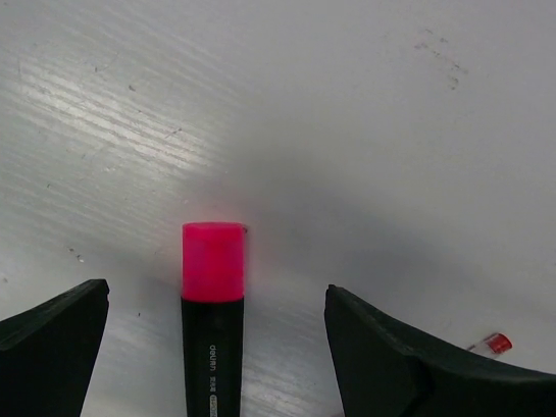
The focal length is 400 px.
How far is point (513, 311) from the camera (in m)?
0.193
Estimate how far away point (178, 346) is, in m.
0.189
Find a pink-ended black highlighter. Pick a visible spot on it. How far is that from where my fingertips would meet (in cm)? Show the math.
Where the fingertips would meet: pixel (213, 293), depth ≈ 14.9 cm
Pink-ended black highlighter: pixel (212, 245), depth ≈ 16.7 cm
Ahead = object depth - fingertip depth = 16.7 - 14.9 = 1.8 cm
Right of the fingertips ≈ -0.1 cm
Down from the fingertips ≈ -1.8 cm
Distance = √(ahead² + right² + down²) = √(1.8² + (-0.1)² + (-1.8)²) = 2.5 cm
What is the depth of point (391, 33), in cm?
17.1
